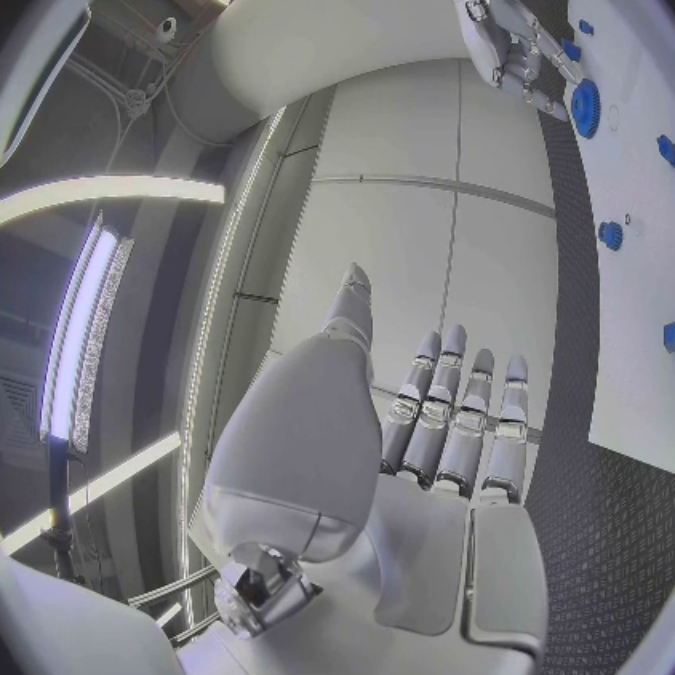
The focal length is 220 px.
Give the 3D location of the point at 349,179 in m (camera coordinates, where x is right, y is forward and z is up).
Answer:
(0.057, 1.098, 0.702)

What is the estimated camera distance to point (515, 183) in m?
0.680

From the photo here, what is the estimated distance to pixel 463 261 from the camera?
0.784 meters

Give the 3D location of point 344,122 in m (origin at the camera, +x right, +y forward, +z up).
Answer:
(0.027, 1.175, 1.130)

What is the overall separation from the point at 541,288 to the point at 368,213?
829 mm

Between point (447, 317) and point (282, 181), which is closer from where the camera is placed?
point (447, 317)

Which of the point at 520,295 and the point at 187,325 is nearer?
the point at 520,295

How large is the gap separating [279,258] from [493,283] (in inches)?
66.87

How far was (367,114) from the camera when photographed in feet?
3.618

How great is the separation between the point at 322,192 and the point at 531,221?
3.562 feet

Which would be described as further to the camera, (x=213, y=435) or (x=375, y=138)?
(x=213, y=435)

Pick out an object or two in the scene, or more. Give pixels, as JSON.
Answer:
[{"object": "gear", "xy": [584, 111]}]

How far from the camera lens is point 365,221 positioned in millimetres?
1021

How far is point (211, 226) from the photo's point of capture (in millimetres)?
1612

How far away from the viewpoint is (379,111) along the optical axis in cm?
106.2

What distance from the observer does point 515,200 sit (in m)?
0.681

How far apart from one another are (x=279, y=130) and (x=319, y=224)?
167.1 cm

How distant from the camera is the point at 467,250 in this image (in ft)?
2.551
